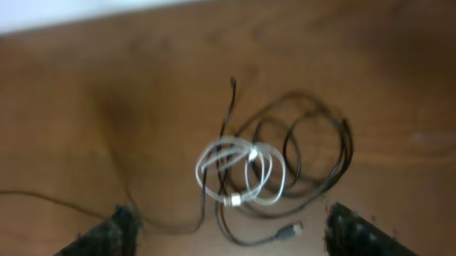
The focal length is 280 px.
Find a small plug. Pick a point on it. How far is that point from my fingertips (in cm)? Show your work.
Where the fingertips would meet: pixel (224, 232), depth ≈ 9.5 cm
Small plug: pixel (293, 229), depth ≈ 43.9 cm
Forward = object depth - fingertip depth = 43.9 - 9.5 = 34.4 cm
Right of the fingertips ≈ 10.8 cm
Down from the fingertips ≈ 12.3 cm
Straight-line distance = √(forward² + right² + down²) = √(34.4² + 10.8² + 12.3²) = 38.1 cm
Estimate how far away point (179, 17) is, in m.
0.61
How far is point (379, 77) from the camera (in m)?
0.45
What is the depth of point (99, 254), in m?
0.07
